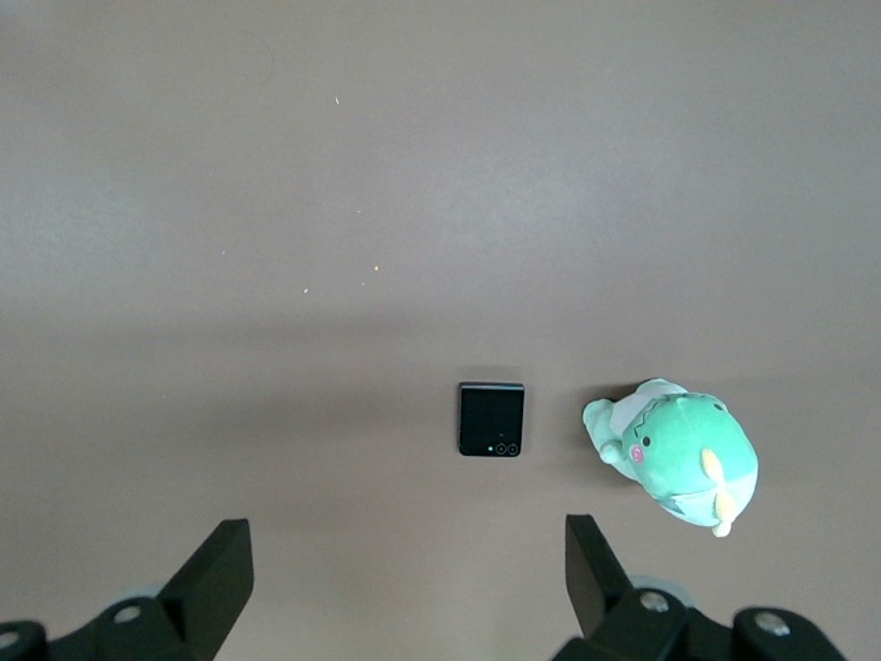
Input: Before I pick it up, is the phone wider than 5 inches?
Output: nope
Input: Find the depth of the phone.
Output: From the look of it, the phone is 23.4 inches from the camera.
